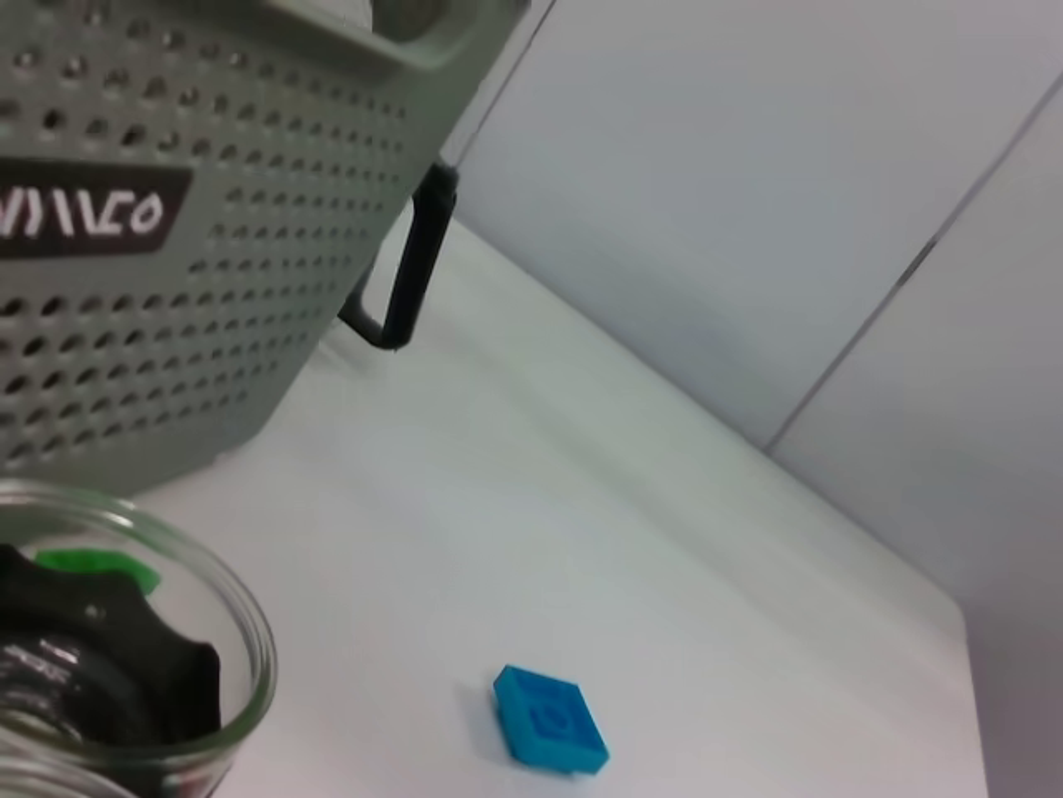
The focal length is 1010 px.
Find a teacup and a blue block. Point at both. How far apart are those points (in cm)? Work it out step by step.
Teacup: at (100, 667), depth ≈ 22.8 cm
Blue block: at (548, 720), depth ≈ 32.5 cm
Offset in the image plane ≈ 11.1 cm
Depth offset = 32.5 - 22.8 = 9.7 cm
Total distance = sqrt(offset in the image plane^2 + depth offset^2) = sqrt(11.1^2 + 9.7^2) = 14.7 cm
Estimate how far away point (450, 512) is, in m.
0.430
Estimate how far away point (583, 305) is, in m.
0.928
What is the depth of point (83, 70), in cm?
18.1
